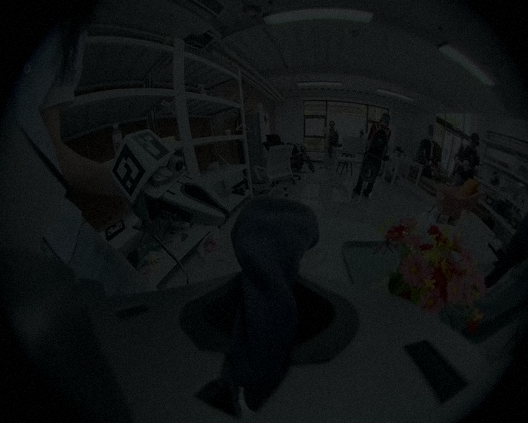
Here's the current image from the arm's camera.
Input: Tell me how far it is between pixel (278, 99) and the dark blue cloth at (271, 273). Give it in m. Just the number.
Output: 5.17
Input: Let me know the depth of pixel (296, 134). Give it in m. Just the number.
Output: 4.19
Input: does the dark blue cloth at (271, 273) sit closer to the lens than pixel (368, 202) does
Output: yes
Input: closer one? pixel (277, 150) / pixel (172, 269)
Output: pixel (172, 269)
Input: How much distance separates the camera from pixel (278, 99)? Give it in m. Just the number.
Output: 3.49
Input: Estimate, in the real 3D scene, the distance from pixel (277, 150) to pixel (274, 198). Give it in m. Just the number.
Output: 1.74
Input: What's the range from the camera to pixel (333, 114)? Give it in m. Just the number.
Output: 3.41
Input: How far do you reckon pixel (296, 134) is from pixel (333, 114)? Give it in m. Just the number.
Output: 1.56
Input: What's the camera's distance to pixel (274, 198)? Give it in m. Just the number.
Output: 0.11
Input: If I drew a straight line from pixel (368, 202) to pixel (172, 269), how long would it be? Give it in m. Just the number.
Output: 2.82
